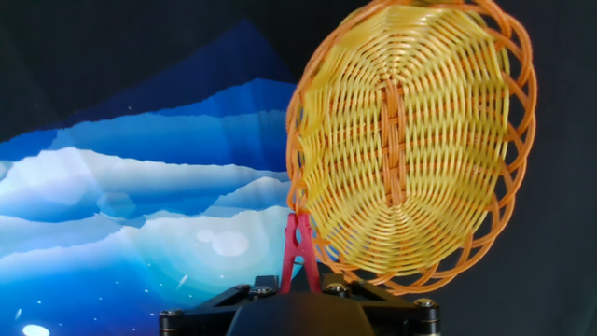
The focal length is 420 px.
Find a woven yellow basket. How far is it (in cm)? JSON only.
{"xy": [409, 140], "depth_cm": 28.5}
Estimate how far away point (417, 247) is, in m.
0.324
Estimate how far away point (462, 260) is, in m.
0.304
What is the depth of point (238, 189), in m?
0.312
